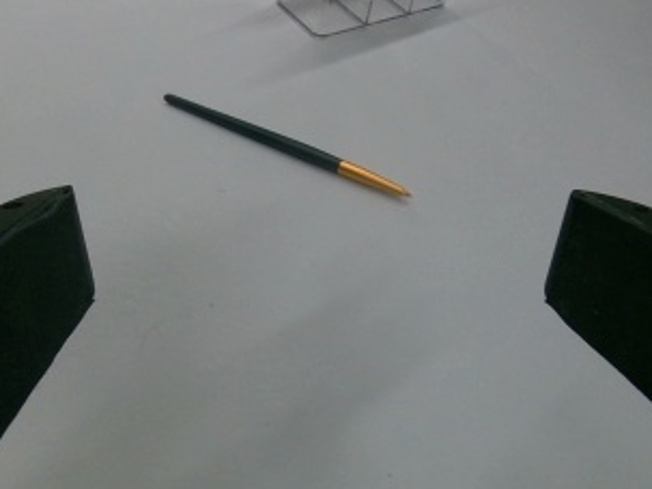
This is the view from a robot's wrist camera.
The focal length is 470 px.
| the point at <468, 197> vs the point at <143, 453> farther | point at <468, 197> |
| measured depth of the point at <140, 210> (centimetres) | 21.4 |
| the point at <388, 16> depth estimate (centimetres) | 35.0 |
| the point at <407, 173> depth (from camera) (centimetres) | 25.8 |
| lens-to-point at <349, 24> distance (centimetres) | 33.5 |
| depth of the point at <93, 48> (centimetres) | 28.1 |
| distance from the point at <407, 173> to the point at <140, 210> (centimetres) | 14.0 |
